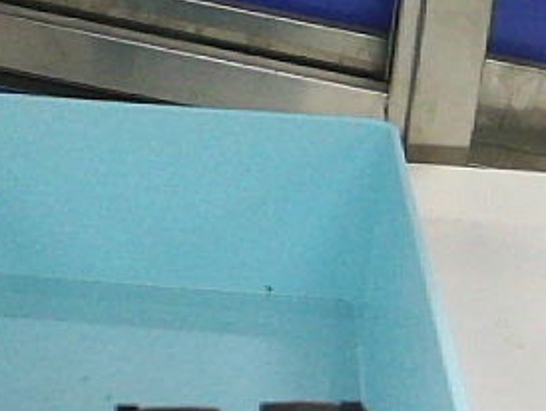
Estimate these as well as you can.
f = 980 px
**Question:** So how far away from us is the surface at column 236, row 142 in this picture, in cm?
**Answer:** 48.1

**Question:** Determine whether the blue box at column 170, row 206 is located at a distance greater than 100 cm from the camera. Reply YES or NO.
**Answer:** NO

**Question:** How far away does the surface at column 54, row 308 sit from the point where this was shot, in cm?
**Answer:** 49.3

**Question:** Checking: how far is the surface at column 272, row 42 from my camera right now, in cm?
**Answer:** 72.5

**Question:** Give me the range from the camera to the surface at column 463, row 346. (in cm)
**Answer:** 50.2

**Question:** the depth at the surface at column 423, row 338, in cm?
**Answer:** 33.7

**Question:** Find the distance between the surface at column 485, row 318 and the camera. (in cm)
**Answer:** 52.6

